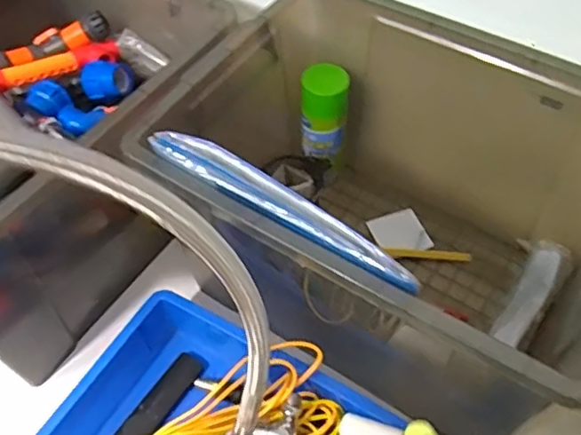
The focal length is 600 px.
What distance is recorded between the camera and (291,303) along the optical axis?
0.835 meters

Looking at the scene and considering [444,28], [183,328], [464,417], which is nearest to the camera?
[464,417]

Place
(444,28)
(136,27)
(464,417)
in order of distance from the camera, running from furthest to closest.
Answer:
1. (136,27)
2. (444,28)
3. (464,417)

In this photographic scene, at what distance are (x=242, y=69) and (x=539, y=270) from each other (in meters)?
0.447

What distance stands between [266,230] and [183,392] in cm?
32.0

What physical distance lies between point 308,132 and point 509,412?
1.449ft

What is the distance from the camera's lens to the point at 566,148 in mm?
727

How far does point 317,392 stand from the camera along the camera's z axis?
0.697 metres

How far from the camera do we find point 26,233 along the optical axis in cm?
59.6

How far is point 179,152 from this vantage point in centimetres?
57.6

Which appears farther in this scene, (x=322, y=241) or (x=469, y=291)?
(x=469, y=291)

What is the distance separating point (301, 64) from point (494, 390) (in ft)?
1.539

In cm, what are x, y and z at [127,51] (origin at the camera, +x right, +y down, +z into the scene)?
(-23.1, -23.4, 84.8)

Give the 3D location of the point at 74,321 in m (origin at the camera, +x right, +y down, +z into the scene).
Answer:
(-0.290, 0.140, 0.803)

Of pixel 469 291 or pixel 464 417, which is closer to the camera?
pixel 464 417

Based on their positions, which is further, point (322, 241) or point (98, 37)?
point (98, 37)

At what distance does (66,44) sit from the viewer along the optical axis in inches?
32.80

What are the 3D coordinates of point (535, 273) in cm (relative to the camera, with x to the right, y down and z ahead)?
(30.9, 7.1, 75.8)

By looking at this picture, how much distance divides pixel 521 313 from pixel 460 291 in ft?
0.322

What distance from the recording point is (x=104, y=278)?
0.848 meters

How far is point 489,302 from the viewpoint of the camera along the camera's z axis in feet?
2.642

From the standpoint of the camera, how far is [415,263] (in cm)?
85.4

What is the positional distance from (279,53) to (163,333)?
15.36 inches
